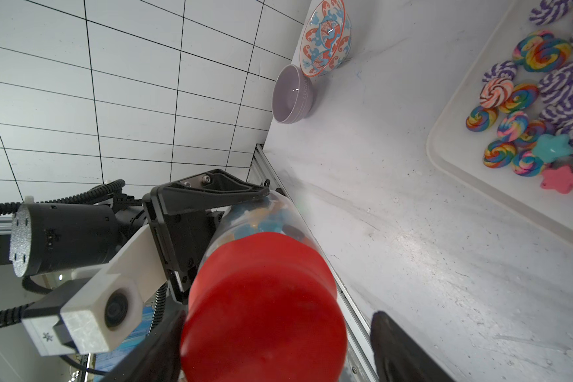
Query: To place the tray at (436, 150) at the red lid, which direction across the image would it travel, left or right? Answer in JSON.
Result: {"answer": "left"}
Query: With respect to the image's vertical axis, is the red lid displaced down or up from the tray at (436, 150)? Answer in JSON.
Result: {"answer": "down"}
Query: Thinking about the red lid, would the tray at (436, 150) need to go farther away from the camera or closer to the camera to end up in the same spot? Answer in JSON.
Result: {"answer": "closer"}
